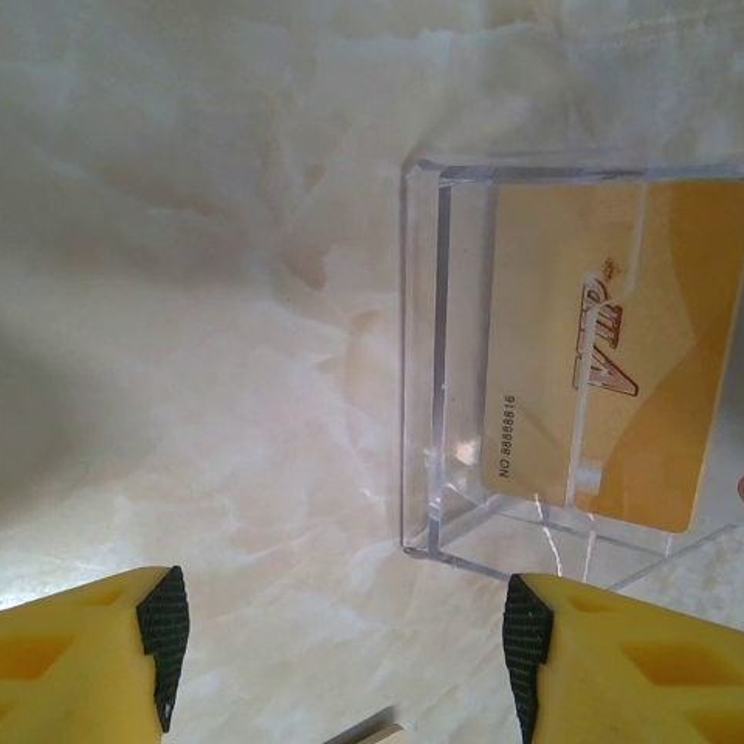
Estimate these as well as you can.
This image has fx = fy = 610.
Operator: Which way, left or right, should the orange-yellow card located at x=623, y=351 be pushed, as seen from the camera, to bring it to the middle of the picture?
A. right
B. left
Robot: B
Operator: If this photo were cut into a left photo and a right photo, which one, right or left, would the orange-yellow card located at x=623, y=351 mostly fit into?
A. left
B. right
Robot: B
